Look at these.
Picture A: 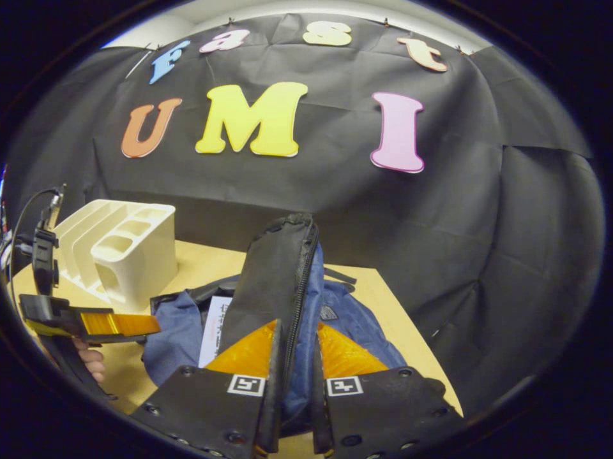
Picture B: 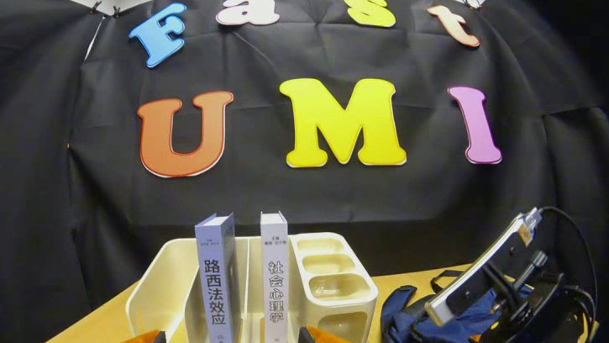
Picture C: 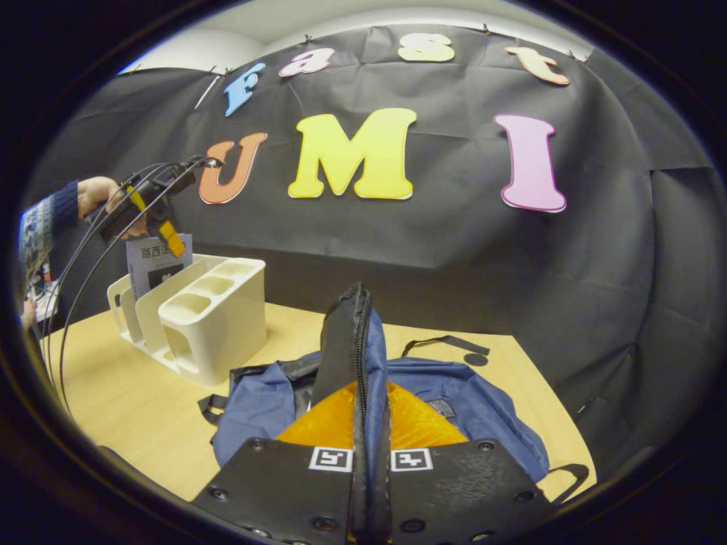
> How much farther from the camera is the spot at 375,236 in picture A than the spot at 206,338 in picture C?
35.2 centimetres
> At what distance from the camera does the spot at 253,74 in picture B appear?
77.7 centimetres
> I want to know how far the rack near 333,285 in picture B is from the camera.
35.0 centimetres
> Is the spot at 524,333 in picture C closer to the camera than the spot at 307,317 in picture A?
no
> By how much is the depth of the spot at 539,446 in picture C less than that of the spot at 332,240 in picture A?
49.2 centimetres
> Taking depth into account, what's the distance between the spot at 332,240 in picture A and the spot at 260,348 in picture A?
58.6 centimetres
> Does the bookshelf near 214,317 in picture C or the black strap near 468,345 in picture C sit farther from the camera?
the black strap
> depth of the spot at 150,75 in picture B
73.9 centimetres
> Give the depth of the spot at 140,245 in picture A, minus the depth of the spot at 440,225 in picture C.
-28.6 centimetres
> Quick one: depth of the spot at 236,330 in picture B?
31.2 centimetres
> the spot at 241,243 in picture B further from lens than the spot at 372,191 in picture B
no
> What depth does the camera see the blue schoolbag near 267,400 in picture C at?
28.8 centimetres
